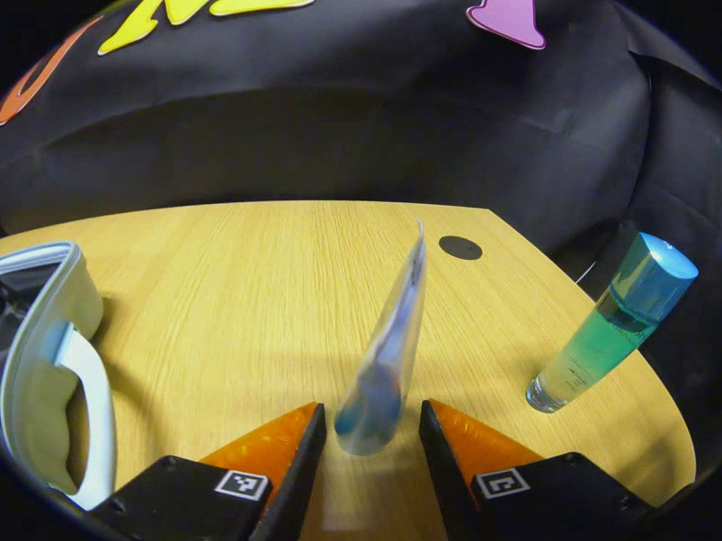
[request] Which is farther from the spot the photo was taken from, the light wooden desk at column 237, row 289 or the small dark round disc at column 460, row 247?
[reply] the small dark round disc
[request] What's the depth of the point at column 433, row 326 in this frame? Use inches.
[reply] approximately 8.1 in
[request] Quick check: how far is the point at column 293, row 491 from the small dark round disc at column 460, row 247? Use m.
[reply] approximately 0.310 m
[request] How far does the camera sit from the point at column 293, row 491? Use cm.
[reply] approximately 6.7 cm
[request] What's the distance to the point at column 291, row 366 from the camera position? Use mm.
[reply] approximately 164 mm
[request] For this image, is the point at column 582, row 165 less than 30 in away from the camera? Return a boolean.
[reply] true
